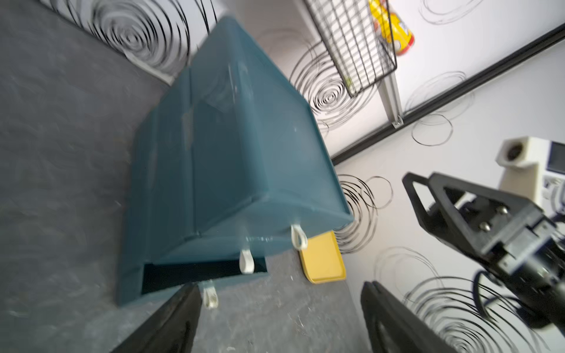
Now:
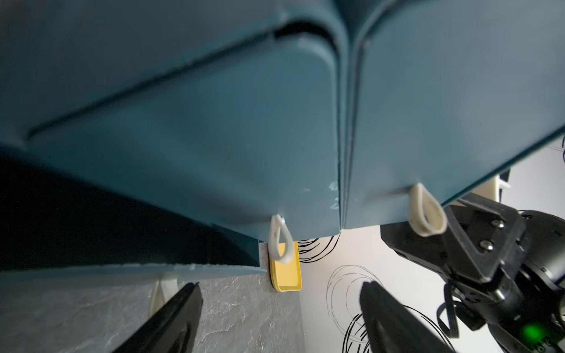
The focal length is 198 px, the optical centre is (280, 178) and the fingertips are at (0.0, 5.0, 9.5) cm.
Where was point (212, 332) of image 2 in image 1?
[253, 314]
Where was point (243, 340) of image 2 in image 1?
[281, 320]
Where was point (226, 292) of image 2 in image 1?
[260, 289]
